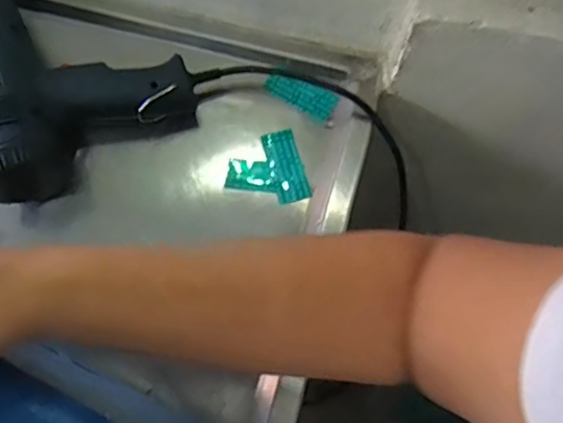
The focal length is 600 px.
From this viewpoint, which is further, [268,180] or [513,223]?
[513,223]

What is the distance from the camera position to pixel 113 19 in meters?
0.564

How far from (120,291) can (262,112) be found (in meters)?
0.301

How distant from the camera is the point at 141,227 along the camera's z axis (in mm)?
517

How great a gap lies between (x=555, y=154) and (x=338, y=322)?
0.360 meters

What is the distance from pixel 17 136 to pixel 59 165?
0.140 ft

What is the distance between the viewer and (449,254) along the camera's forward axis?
320 millimetres

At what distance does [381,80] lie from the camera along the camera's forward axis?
1.727 feet

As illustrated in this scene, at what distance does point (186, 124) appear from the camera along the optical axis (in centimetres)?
53.2

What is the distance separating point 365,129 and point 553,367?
32.4 centimetres

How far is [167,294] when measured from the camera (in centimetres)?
28.3

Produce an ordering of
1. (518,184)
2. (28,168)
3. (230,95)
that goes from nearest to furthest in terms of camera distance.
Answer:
(28,168) → (230,95) → (518,184)

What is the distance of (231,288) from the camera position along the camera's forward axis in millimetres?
294

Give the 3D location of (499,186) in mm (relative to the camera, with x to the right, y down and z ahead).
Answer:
(229, -26, 626)

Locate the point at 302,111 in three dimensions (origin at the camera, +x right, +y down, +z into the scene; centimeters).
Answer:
(1.9, -9.1, 54.1)

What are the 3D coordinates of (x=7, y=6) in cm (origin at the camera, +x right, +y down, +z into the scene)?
(-24.1, -18.1, 52.0)

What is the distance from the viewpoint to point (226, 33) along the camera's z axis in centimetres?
54.6

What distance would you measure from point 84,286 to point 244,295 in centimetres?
7.6

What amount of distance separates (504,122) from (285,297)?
33.3 cm

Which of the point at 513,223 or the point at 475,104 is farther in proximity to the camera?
the point at 513,223

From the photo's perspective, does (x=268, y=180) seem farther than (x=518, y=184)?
No

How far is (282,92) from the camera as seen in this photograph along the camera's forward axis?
1.773ft

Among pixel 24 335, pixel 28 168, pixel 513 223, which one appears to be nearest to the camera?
pixel 24 335
